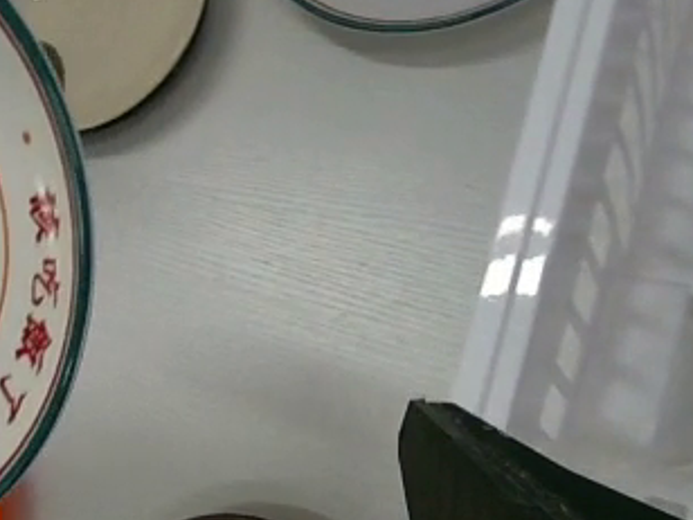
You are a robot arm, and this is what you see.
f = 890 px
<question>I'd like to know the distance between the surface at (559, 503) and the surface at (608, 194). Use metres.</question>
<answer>0.220 metres</answer>
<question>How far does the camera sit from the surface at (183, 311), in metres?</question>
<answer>0.440 metres</answer>
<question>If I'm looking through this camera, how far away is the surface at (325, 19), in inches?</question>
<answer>17.5 inches</answer>
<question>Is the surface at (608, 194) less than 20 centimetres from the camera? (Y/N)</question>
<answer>N</answer>
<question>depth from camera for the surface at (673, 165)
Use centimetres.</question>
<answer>38.2 centimetres</answer>
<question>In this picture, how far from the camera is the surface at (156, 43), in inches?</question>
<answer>19.1 inches</answer>
